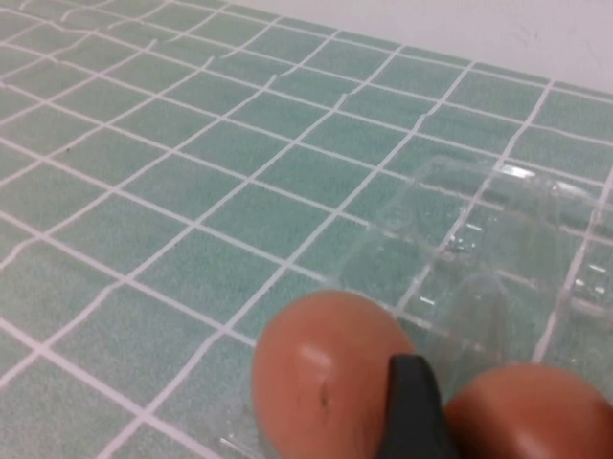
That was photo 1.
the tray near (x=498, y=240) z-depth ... 25.4 cm.
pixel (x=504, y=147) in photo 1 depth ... 31.0 cm.
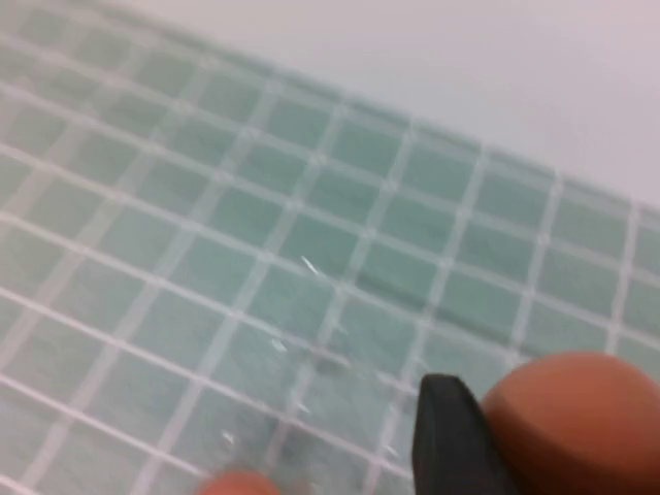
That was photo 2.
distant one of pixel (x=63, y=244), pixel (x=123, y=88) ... Pixel (x=123, y=88).
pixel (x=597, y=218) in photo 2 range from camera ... 41.5 cm.
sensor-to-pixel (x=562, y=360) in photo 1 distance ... 20.8 cm.
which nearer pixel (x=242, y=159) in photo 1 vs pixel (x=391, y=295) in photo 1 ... Pixel (x=391, y=295) in photo 1.
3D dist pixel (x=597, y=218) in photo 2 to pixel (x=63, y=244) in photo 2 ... 33.6 cm.
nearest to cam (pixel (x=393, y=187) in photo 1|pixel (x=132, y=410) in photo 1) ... Pixel (x=132, y=410) in photo 1.
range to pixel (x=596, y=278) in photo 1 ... 24.0 cm.
